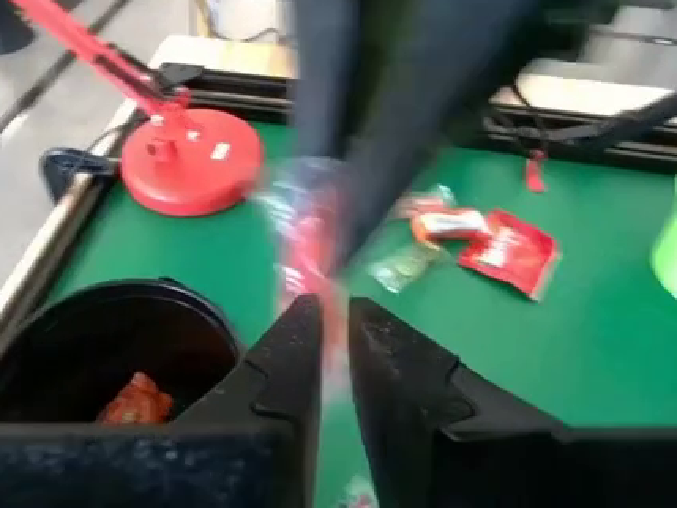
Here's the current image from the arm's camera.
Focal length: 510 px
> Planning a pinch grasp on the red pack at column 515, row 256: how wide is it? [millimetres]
The red pack at column 515, row 256: about 70 millimetres.
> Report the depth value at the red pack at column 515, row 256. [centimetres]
It's 47.3 centimetres away.
